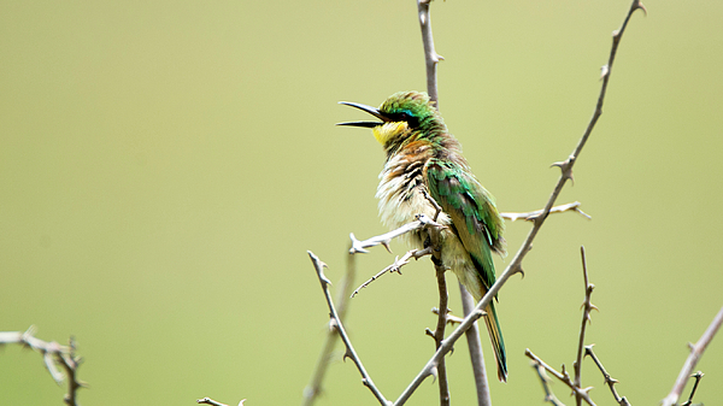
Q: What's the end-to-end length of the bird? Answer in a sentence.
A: It's about 14.8 cm long.
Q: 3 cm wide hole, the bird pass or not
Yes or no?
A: No.
